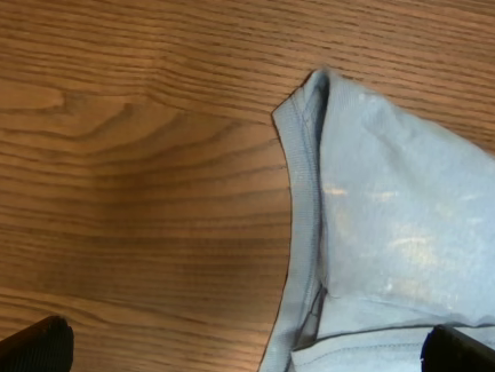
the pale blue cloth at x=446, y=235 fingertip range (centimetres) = 17
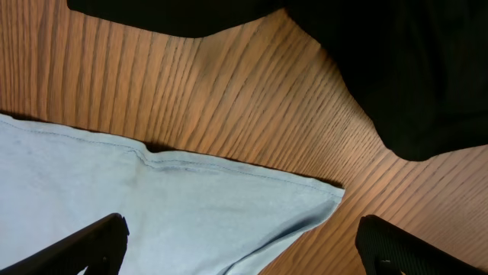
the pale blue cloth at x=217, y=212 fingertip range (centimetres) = 16
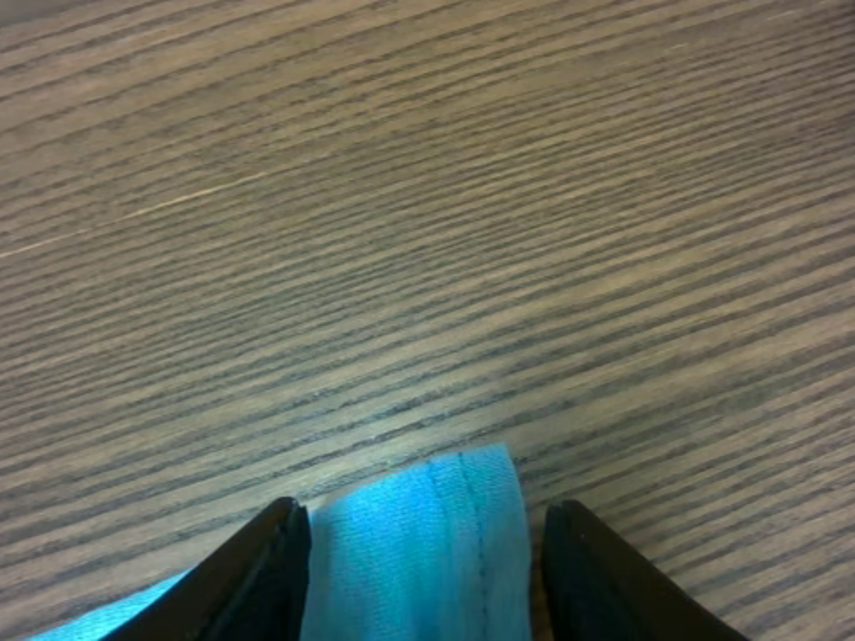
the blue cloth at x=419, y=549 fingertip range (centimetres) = 1
